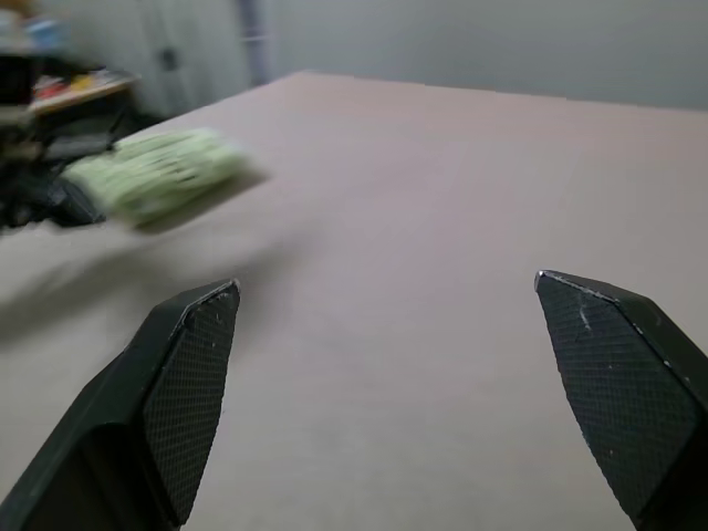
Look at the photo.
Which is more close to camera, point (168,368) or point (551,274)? Point (168,368).
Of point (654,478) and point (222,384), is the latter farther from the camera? Yes.
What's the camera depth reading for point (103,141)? 0.323 m.
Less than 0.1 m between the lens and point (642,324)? Yes.
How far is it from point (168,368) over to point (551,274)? 0.081 m.
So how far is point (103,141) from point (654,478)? 0.366 m.
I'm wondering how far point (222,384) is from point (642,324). 0.077 m.
